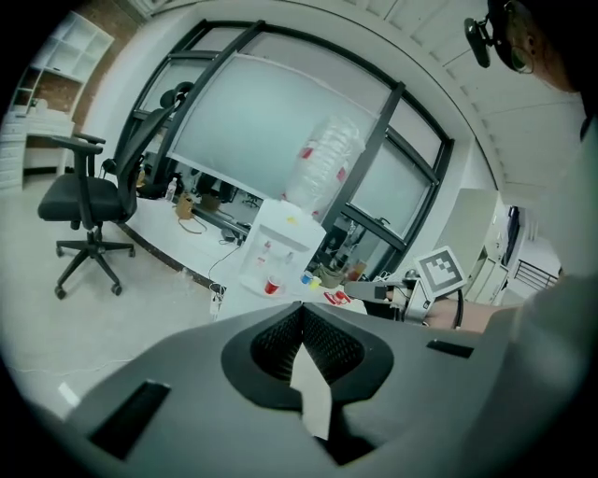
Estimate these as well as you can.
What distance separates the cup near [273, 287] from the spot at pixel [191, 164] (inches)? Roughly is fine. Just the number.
53

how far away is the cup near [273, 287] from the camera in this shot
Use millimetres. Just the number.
648

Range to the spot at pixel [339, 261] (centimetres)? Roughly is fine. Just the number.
158

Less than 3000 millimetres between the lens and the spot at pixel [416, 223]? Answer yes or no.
yes

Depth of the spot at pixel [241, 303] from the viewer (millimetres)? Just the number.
698

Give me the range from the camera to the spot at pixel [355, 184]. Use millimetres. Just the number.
1126

